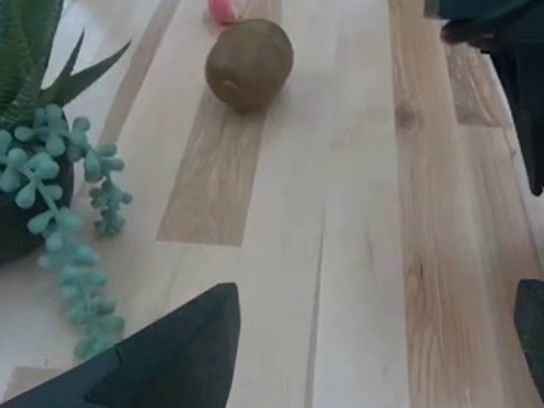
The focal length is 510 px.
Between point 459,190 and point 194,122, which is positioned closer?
point 459,190

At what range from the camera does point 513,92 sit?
21.1 centimetres

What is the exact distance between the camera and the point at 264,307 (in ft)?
0.83

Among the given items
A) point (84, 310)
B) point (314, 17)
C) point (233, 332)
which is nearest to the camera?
point (233, 332)

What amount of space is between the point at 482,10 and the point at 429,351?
0.15 metres

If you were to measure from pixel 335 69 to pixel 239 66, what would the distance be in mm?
93

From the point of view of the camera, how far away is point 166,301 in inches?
10.08

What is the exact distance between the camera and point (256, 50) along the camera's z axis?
1.057ft

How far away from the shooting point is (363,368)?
230 mm

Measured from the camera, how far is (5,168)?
0.23 metres

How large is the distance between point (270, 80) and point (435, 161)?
0.12 m

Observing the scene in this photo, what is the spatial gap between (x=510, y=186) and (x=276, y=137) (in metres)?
0.15

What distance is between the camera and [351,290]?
25.7 cm

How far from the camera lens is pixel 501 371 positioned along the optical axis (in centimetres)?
22.6

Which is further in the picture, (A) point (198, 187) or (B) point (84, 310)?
(A) point (198, 187)

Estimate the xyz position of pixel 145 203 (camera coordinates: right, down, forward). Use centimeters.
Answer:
(-7.0, 0.0, 29.7)

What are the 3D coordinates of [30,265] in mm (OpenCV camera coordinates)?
(-121, 31, 271)

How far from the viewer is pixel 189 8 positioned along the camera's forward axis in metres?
0.43

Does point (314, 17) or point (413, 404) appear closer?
point (413, 404)

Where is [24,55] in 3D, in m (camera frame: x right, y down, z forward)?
(-0.101, -0.061, 0.222)

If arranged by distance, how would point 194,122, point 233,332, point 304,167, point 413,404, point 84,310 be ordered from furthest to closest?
point 194,122
point 304,167
point 84,310
point 413,404
point 233,332

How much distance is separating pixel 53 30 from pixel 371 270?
0.19m

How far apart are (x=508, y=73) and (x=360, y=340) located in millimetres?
139
